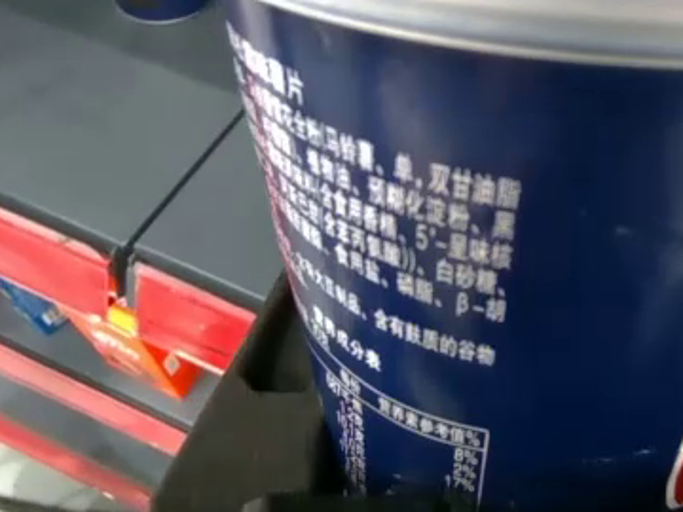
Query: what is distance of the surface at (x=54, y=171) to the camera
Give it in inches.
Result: roughly 13.9 inches
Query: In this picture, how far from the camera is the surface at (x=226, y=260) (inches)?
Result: roughly 12.4 inches
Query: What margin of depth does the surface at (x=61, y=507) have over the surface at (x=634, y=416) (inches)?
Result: roughly 42.3 inches
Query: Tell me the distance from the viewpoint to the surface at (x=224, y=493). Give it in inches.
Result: roughly 2.8 inches
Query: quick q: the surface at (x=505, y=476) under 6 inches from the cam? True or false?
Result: true
